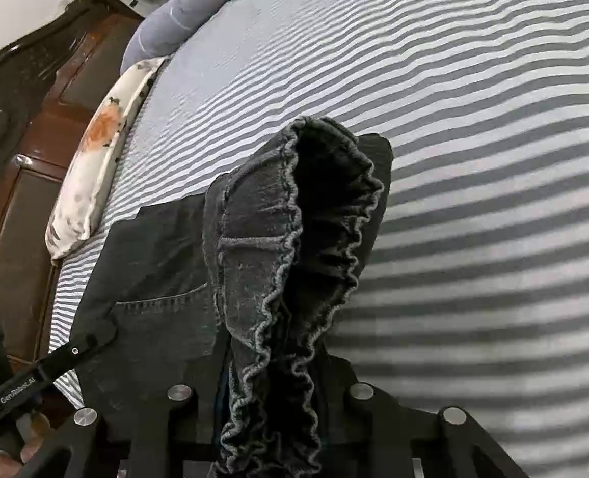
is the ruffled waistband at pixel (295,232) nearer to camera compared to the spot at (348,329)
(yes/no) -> Yes
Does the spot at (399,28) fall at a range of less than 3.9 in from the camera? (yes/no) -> No
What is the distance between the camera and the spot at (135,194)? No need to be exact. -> 50 cm from the camera.
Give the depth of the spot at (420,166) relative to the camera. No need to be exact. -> Looks like 18 cm.
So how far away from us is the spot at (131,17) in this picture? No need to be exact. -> It's about 126 cm away.
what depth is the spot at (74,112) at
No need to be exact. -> Looks like 99 cm.
